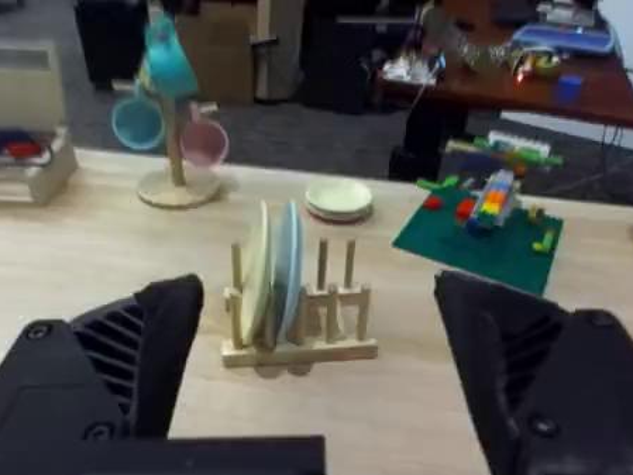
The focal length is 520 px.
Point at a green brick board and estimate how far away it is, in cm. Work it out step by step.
Position in the image: (496, 255)
Endpoints: (414, 215), (552, 258)
Apparent span = sqrt((552 - 414)**2 + (258 - 215)**2) = 145 px
Actual span ~ 15.8 cm
Depth = focal length * actual span / apparent span = 520 * 15.8 / 145 = 56.7 cm
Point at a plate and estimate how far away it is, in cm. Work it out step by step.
Position in the image: (289, 248)
Endpoints: (281, 342), (295, 203)
Apparent span = sqrt((295 - 281)**2 + (342 - 203)**2) = 140 px
Actual span ~ 10.8 cm
Depth = focal length * actual span / apparent span = 520 * 10.8 / 140 = 40.1 cm
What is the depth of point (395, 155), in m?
1.61
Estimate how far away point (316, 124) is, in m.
3.06
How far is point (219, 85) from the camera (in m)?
3.19
